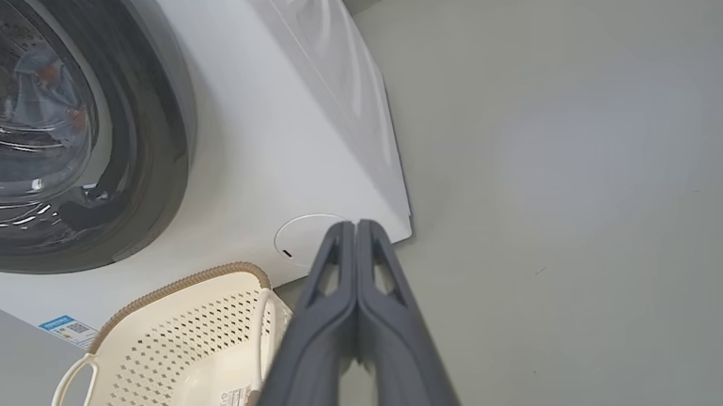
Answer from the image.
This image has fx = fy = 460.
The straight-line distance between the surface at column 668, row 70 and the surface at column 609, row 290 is 30.2 centimeters.
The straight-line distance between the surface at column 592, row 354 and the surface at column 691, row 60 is 38.1 centimeters.
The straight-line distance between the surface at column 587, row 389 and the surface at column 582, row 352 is 3.1 centimeters.
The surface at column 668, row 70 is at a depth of 55.5 centimeters.
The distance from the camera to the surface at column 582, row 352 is 42.3 centimeters.
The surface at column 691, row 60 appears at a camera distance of 54.7 centimeters.
